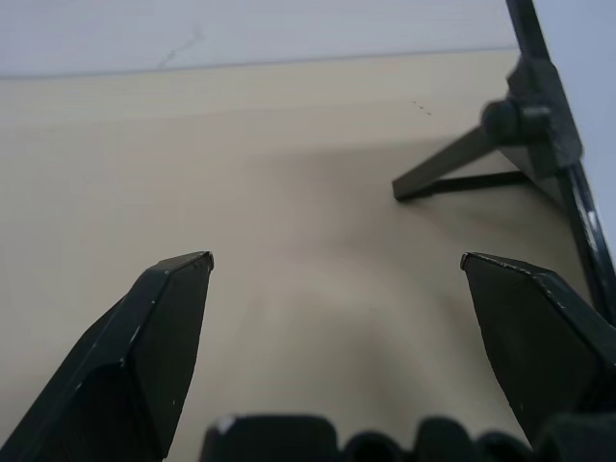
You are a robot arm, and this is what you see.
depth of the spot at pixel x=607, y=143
10.4 centimetres, roughly.
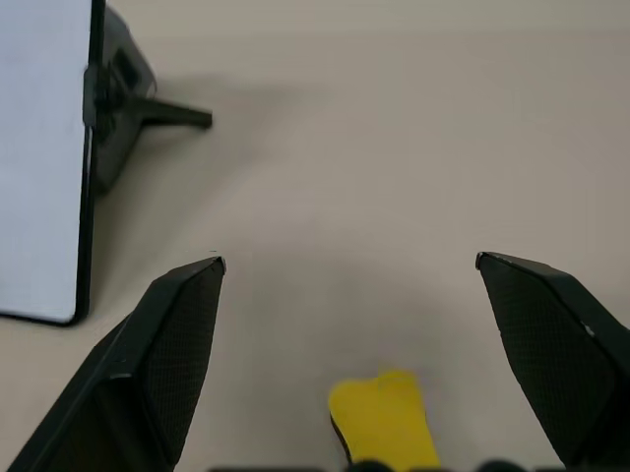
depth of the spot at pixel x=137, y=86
25.8 centimetres, roughly.
